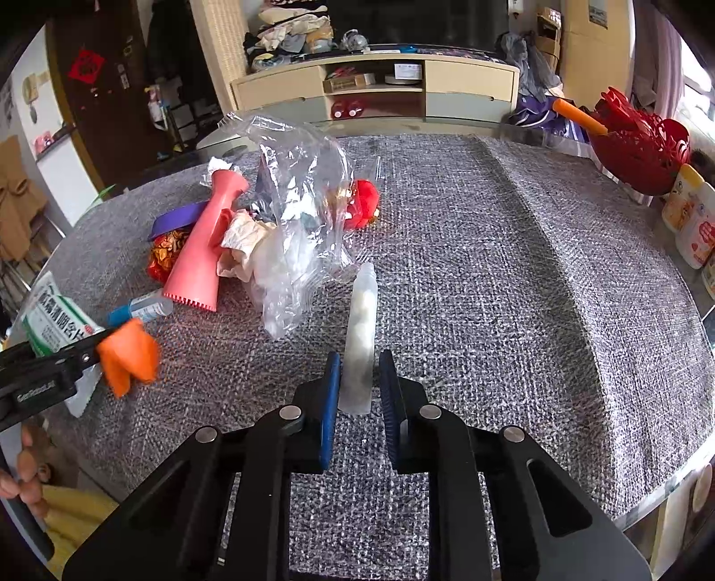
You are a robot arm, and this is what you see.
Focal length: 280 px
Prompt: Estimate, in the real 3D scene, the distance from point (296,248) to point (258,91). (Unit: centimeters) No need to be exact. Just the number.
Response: 149

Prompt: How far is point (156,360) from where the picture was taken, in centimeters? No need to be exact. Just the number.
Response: 13

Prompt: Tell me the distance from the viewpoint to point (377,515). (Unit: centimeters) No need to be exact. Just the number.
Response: 9

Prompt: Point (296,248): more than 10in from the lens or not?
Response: Nope.

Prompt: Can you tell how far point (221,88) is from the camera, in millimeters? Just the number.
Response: 1018

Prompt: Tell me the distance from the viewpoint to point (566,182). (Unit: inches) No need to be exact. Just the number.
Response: 9

